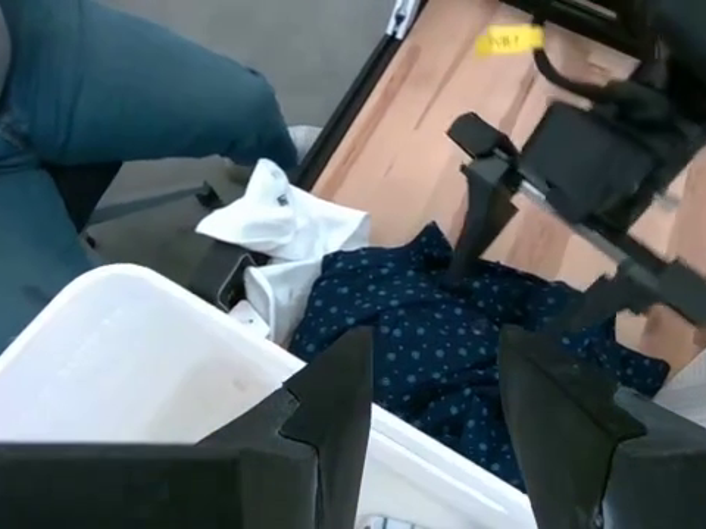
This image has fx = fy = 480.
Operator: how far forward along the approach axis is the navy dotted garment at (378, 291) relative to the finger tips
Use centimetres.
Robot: I'd say 21.2 cm.
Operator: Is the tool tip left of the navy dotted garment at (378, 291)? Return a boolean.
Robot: false
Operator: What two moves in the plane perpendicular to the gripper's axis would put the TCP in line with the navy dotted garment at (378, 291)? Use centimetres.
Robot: It's 1.6 cm left and 7.9 cm down.
